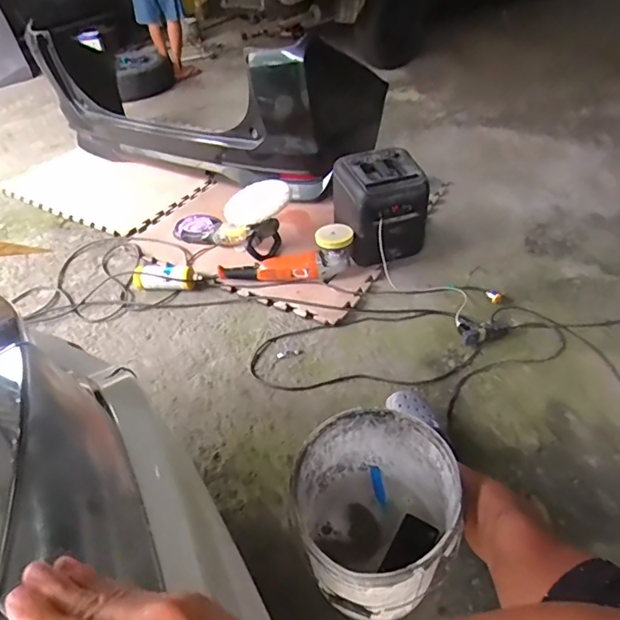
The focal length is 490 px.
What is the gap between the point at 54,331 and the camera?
166.1 cm

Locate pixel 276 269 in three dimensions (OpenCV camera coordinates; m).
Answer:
(-0.115, -0.140, 1.682)

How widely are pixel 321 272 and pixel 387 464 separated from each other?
0.774 meters

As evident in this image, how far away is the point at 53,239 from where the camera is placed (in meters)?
2.118

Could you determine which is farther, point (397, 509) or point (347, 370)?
point (347, 370)

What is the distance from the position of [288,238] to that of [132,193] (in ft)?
3.076

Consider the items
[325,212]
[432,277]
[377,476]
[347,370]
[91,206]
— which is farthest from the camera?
[91,206]

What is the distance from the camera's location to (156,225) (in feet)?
6.901

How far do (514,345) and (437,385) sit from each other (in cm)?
30.6

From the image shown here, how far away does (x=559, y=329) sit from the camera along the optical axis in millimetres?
1483

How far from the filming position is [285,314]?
1.625m

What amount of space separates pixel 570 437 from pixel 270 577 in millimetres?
810

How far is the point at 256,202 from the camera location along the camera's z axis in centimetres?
170.4

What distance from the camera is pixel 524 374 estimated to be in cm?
136.4

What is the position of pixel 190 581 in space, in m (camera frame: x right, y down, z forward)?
(-0.100, 0.227, 0.411)

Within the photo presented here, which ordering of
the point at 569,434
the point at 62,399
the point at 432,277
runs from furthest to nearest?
the point at 432,277 > the point at 569,434 > the point at 62,399

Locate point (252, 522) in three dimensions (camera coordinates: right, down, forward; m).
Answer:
(-0.133, 0.494, 1.140)

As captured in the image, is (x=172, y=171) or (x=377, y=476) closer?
(x=377, y=476)

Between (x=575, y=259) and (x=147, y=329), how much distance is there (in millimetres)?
1464

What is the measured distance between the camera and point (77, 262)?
2.002 m

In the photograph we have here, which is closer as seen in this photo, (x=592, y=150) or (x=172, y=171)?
(x=592, y=150)

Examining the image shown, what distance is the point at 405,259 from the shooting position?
174.2cm

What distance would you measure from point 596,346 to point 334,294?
2.587ft
